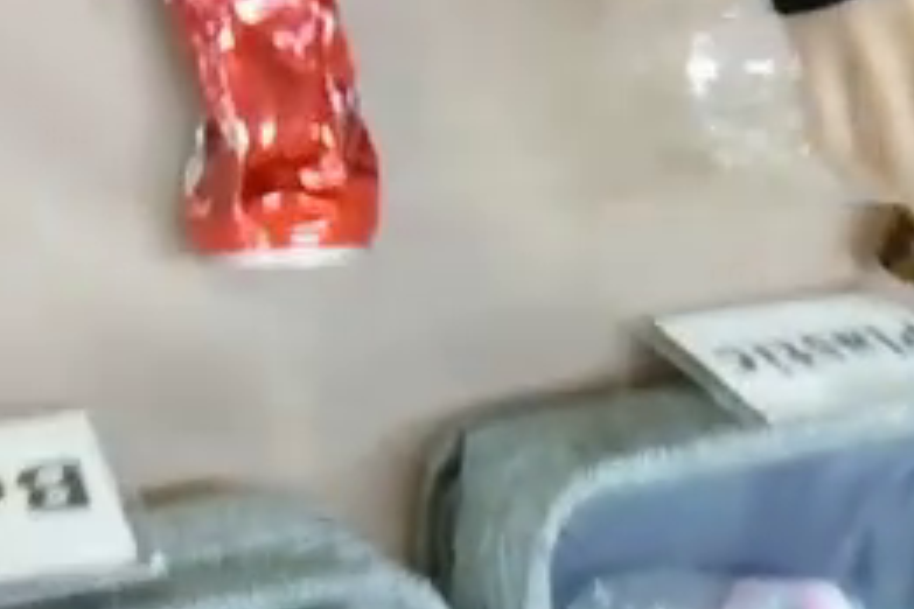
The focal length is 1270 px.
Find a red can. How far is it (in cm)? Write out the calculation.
Position in the image: (285, 180)
Endpoints: (187, 51), (344, 37)
Span in pixels = √((344 - 187)² + (51 - 37)²) = 158 px
Real span ≈ 4.3 cm
Distance from the camera = focal length × real span / span in pixels = 1270 × 4.3 / 158 = 34.6 cm
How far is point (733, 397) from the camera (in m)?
0.401
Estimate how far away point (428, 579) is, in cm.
41.9
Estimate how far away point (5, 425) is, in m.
0.349
